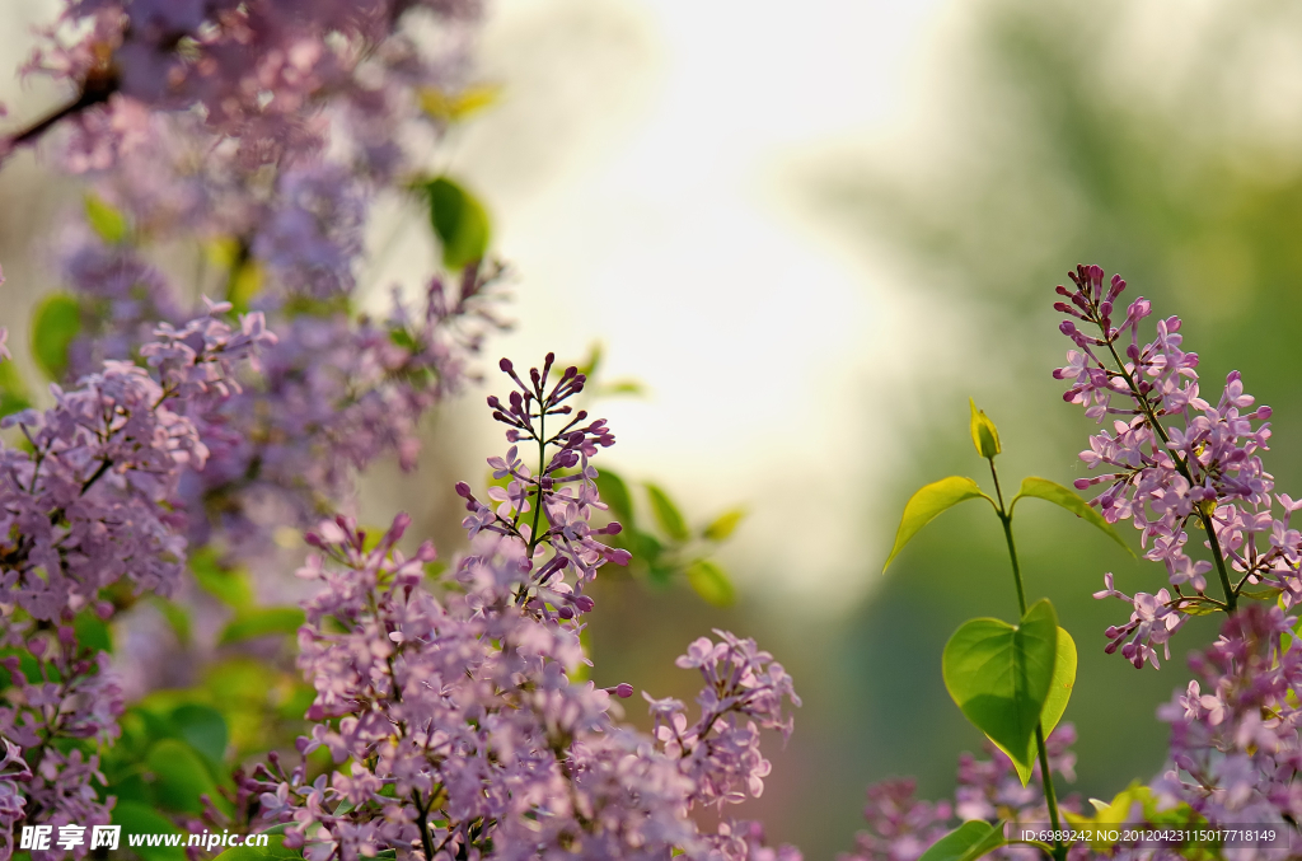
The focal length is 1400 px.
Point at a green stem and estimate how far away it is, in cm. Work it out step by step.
Position in the image: (1010, 539)
Opposite edges: (991, 458), (1025, 613)
Span in pixels = sqrt((1025 - 991)^2 + (613 - 458)^2) = 159 px
Actual span: about 5.2 cm
Depth = focal length * actual span / span in pixels = 1400 * 5.2 / 159 = 45.8 cm
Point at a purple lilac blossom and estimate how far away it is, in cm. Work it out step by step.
Position in the image: (1175, 466)
Opposite edges: (1092, 266), (1230, 609)
Span in pixels = sqrt((1230 - 1092)^2 + (609 - 266)^2) = 370 px
Actual span: about 12.3 cm
Depth = focal length * actual span / span in pixels = 1400 * 12.3 / 370 = 46.5 cm
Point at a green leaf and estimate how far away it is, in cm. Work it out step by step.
Position in the image: (1005, 675)
Opposite edges: (996, 743), (1031, 606)
Span in pixels = sqrt((1031 - 996)^2 + (743 - 606)^2) = 141 px
Actual span: about 4.4 cm
Depth = focal length * actual span / span in pixels = 1400 * 4.4 / 141 = 43.7 cm
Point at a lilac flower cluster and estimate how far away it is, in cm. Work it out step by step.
Position in the image: (507, 689)
Opposite edges: (309, 623), (762, 775)
Span in pixels = sqrt((762 - 309)^2 + (775 - 623)^2) = 478 px
Actual span: about 14.2 cm
Depth = focal length * actual span / span in pixels = 1400 * 14.2 / 478 = 41.6 cm
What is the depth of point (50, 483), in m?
0.52
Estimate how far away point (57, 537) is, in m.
0.54
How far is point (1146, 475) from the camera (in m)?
0.46
